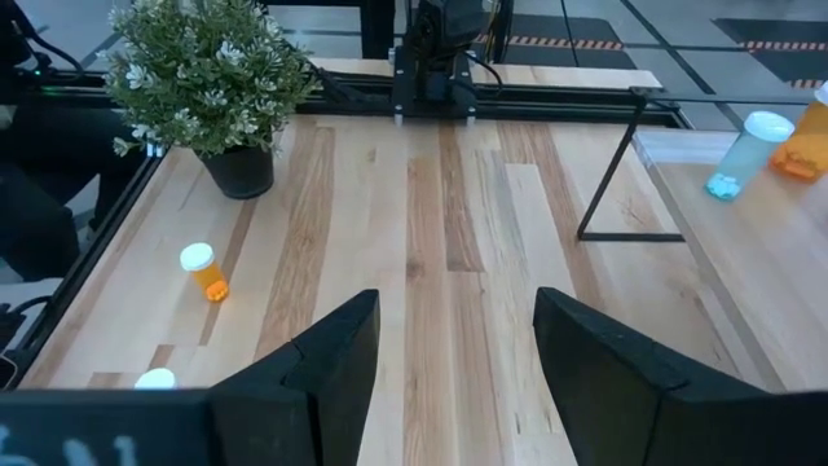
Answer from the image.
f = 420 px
The distance separating the orange bottle located at <197, 258> from the fingertips is 32.9 cm.
The arm brings its fingertips to the potted plant by translating the gripper 19.5 cm to the left, 5.4 cm up and 29.8 cm forward.
Measured left/right from the fingertips, the white cap located at <769, 124> sits 22.2 cm to the right.
Seen from the hand camera, aiming at the white cap located at <769, 124> calls for a shift up.
The distance between the lens and the white cap located at <769, 124> is 27.6 cm.
